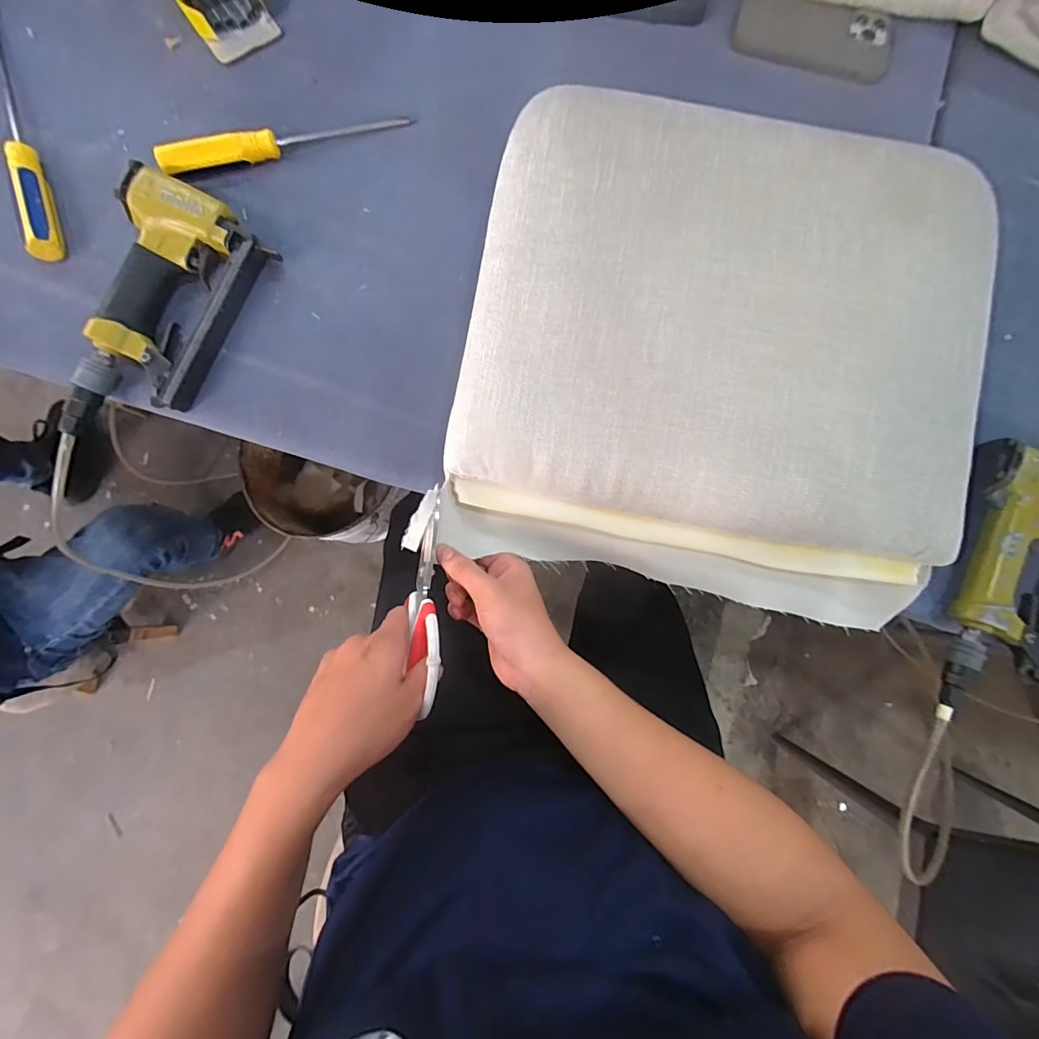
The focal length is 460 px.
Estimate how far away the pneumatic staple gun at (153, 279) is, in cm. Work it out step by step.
Opposite edges: (198, 188), (73, 436)
Actual size parallel to the image plane ≈ 26.1 cm
Size in the image = √((198 − 73)² + (436 − 188)²) = 278 px
Depth = focal length × actual size ÷ size in the image = 460 × 26.1 ÷ 278 = 43.2 cm
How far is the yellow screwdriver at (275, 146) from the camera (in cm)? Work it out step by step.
Opposite edges: (153, 157), (414, 121)
Actual size parallel to the image plane ≈ 26.5 cm
Size in the image = √((414 − 153)² + (157 − 121)²) = 263 px
Depth = focal length × actual size ÷ size in the image = 460 × 26.5 ÷ 263 = 46.3 cm
